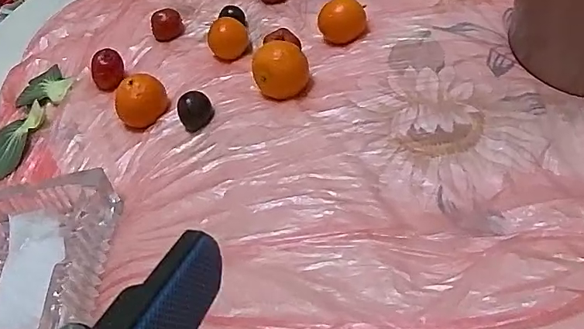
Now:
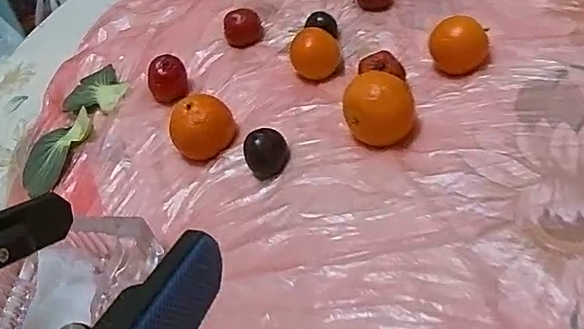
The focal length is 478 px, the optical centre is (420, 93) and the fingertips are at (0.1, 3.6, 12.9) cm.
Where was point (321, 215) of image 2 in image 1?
[242, 146]
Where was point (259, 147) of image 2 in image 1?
[190, 105]
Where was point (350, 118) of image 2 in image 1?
[259, 78]
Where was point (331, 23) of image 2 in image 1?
[240, 14]
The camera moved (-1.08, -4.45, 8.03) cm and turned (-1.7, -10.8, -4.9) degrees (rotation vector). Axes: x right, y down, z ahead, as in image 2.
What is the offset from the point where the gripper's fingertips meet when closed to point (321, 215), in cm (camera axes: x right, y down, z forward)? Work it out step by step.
Match in image 1: (242, 146)
Lens distortion: small
Without the rotation = (242, 146) rotated by (1.7, 10.8, 4.9) degrees = (336, 119)
Shift in y = 119 - 215 = -96 px
Pixels from centre = 119 - 93 = 26 px
Depth = (focal length × move down - pixels from centre × move ahead) / shift = (478 × (-4.45) - 26 × 8.03) / (-96) = (-2127.1 - 208.78) / (-96) = -2335.88 / (-96) = 24.3 cm
Right of the camera ≈ -5.2 cm
Down from the camera ≈ 6.5 cm
Offset = (right, down, depth) - fingertips = (-5.2, 6.5, 24.3) - (0.1, 3.6, 12.9) = (-5.3, 2.9, 11.4) cm
Would the fingertips close on that exact spot? no
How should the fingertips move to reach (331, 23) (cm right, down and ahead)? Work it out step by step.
Match in image 1: (240, 14)
Lens distortion: too large to triangulate
Depth by eye ≈ 36.9 cm
Right of the camera ≈ -7.0 cm
Down from the camera ≈ -5.5 cm
Offset = (right, down, depth) - fingertips = (-7.0, -5.5, 36.9) - (0.1, 3.6, 12.9) = (-7.1, -9.1, 24.0) cm
Would the fingertips close on that exact spot? no
